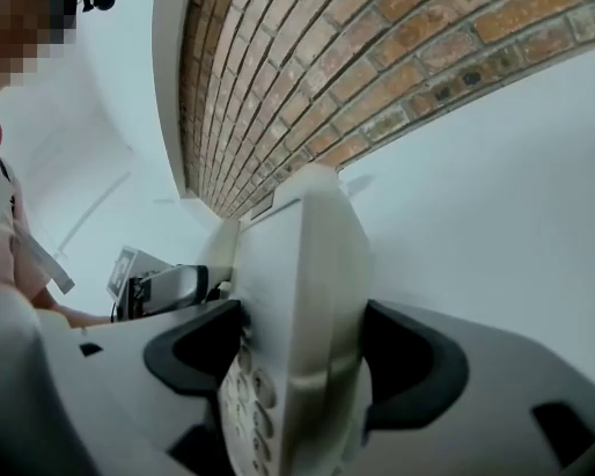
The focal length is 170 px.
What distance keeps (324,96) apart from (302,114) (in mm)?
84

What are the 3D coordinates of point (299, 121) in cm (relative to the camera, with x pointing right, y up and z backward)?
(0.4, 31.6, -41.1)

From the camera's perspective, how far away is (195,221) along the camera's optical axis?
172.2cm

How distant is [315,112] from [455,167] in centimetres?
34.4

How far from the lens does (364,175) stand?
1.061ft

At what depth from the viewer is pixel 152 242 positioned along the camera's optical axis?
1.53m

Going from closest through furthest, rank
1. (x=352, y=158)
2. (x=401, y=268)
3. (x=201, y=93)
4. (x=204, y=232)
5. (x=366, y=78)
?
(x=401, y=268)
(x=366, y=78)
(x=352, y=158)
(x=201, y=93)
(x=204, y=232)

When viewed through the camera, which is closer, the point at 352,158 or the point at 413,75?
the point at 413,75

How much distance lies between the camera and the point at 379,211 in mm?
228

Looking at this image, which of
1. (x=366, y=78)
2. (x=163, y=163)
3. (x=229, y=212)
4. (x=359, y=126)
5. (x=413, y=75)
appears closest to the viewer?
(x=413, y=75)

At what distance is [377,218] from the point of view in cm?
22.2

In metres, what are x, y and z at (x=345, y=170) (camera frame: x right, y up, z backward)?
(0.128, 0.176, -0.431)

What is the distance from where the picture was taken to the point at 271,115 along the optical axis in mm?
439

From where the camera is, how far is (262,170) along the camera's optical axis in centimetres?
69.5

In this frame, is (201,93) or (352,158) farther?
(201,93)

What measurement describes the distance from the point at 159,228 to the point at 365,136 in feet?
6.68

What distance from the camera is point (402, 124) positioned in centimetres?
28.2

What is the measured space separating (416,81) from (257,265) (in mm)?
387

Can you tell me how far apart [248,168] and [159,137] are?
541 millimetres

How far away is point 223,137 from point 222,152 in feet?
0.38

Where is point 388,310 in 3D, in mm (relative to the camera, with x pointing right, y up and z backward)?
(39, -32, -69)

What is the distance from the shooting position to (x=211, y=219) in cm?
178.9

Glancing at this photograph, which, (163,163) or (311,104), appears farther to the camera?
(163,163)
